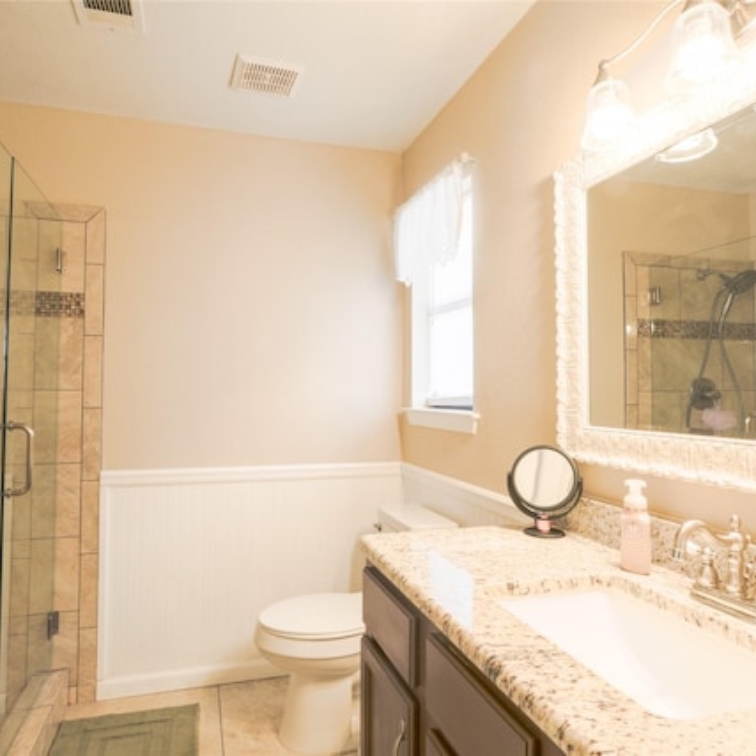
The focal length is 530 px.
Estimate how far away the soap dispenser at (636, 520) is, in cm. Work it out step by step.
Edge pixels: (636, 478), (636, 573)
True size ≈ 19.5 cm
Size in pixels = 573 - 478 = 95 px
Distance from the camera = focal length × true size / size in pixels = 530 × 19.5 / 95 = 108.8 cm
